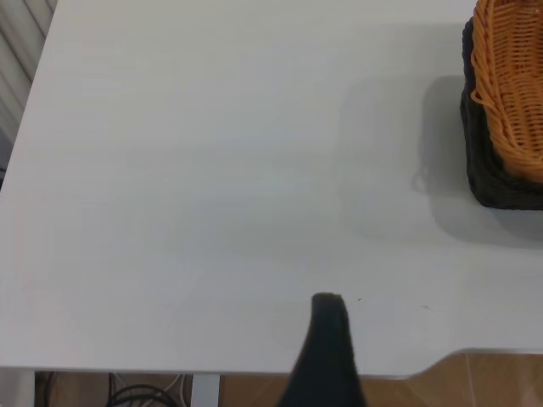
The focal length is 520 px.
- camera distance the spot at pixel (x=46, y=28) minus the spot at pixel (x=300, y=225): 17.8 centimetres
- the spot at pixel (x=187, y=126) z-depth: 55.2 centimetres
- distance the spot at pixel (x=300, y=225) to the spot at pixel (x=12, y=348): 27.2 centimetres
